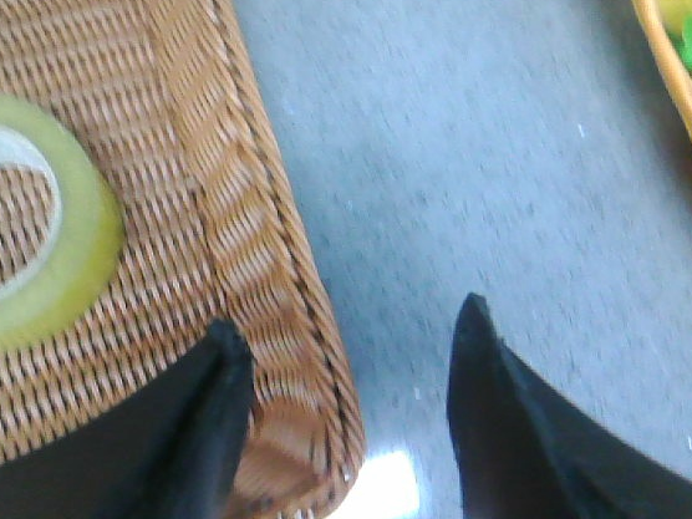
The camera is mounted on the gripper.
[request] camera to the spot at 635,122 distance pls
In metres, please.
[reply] About 0.372 metres.
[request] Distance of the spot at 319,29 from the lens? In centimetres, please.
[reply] About 36.4 centimetres.
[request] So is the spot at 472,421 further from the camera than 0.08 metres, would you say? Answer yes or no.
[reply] Yes.
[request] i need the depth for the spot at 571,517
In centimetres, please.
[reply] About 7.2 centimetres.
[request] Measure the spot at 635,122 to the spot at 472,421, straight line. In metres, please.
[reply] About 0.326 metres.
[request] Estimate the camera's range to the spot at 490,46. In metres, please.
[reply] About 0.375 metres.
